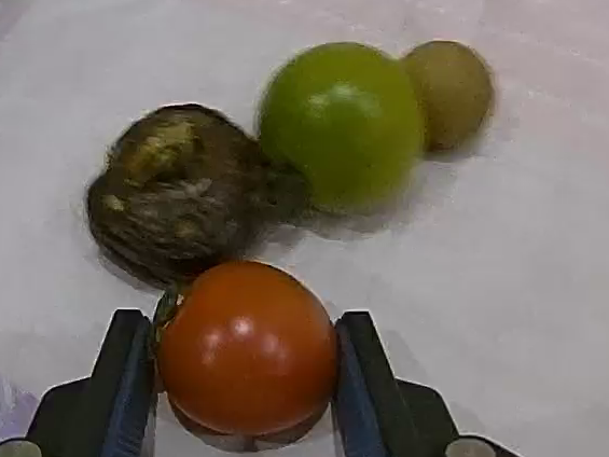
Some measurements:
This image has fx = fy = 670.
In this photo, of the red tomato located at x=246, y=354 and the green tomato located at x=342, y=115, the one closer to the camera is the red tomato.
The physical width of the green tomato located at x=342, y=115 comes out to 0.03 metres.
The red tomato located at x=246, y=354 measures 0.03 metres across.
